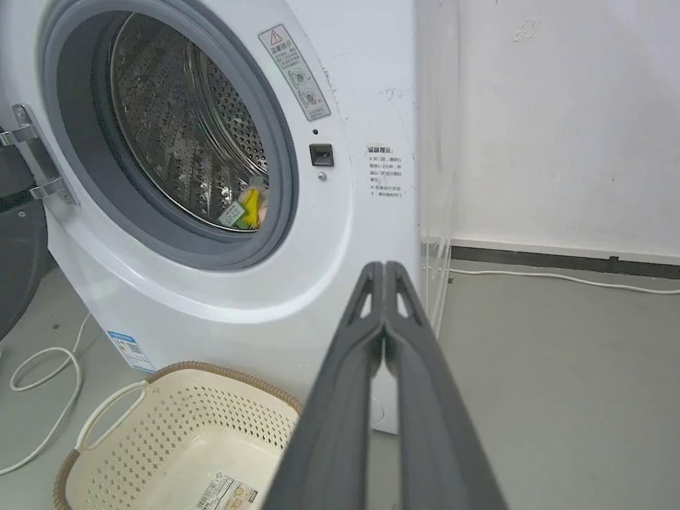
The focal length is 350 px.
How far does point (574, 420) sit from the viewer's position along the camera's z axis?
0.547m

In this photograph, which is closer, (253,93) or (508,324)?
(253,93)

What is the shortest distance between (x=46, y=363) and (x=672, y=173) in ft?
4.819

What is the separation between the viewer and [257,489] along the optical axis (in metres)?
0.542

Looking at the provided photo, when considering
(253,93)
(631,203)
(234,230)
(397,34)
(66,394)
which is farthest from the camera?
(66,394)

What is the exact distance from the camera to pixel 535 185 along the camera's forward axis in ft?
2.489

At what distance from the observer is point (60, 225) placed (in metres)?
0.550

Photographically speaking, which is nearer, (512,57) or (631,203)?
(512,57)

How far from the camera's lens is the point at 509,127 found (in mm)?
714

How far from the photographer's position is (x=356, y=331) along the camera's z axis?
0.269ft

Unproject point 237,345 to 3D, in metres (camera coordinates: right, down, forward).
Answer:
(-0.159, 0.141, 0.560)

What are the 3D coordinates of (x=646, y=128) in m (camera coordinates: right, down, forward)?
(0.610, -0.253, 0.617)

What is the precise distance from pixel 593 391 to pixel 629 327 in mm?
198

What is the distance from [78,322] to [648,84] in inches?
56.16

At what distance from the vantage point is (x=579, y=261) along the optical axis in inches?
31.63

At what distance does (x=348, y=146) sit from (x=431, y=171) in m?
0.100

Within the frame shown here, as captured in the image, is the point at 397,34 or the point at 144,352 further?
the point at 144,352

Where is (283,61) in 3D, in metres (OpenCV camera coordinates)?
(-0.049, -0.169, 0.305)

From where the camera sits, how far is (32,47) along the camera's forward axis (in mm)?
405

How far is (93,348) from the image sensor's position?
2.901ft

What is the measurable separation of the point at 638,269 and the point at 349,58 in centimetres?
88.4

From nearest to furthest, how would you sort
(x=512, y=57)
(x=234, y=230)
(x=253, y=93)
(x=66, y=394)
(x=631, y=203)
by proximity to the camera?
(x=253, y=93)
(x=234, y=230)
(x=512, y=57)
(x=631, y=203)
(x=66, y=394)

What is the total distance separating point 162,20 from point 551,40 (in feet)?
2.148
